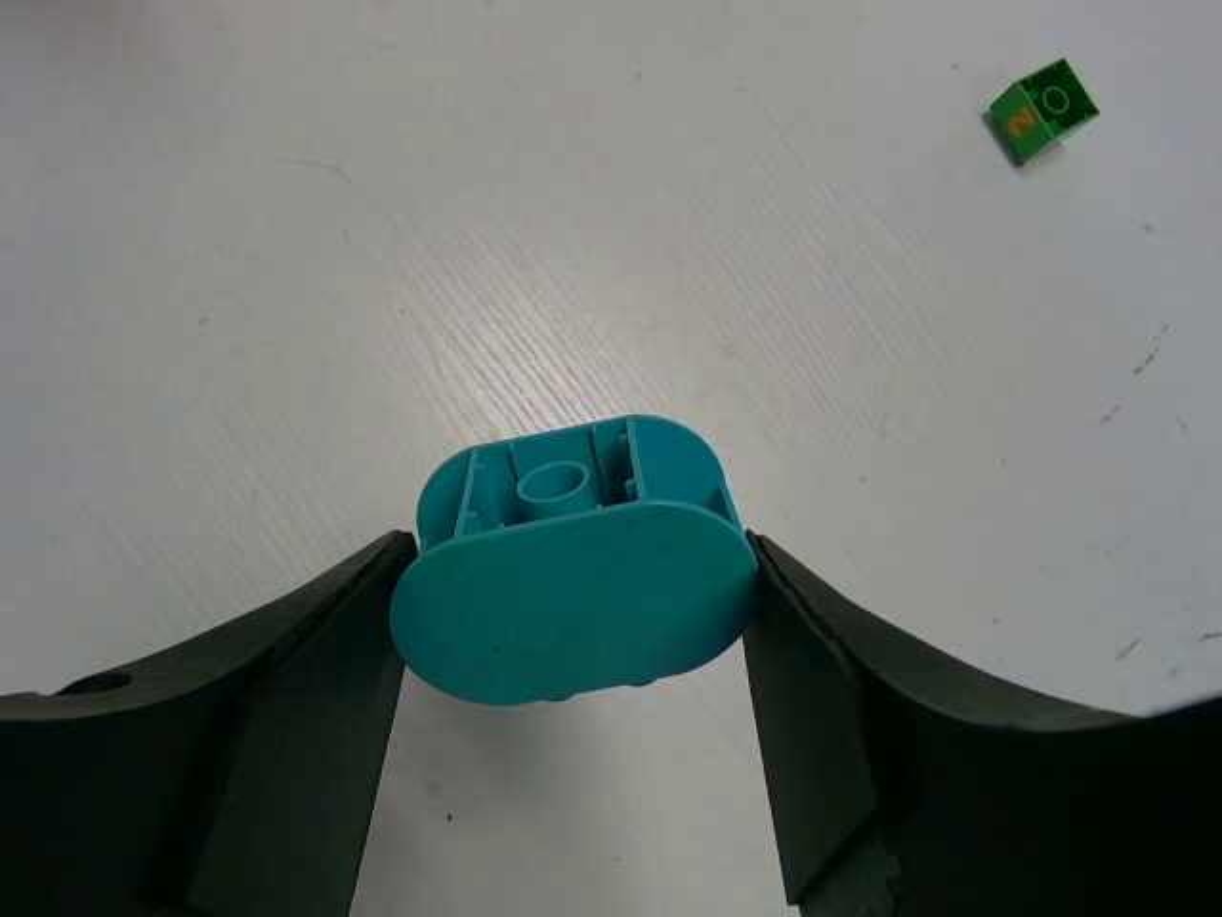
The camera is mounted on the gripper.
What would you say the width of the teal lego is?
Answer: Somewhere near 0.06 metres.
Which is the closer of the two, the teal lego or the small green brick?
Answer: Pretty sure it's the teal lego.
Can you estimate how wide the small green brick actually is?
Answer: 0.04 metres wide.
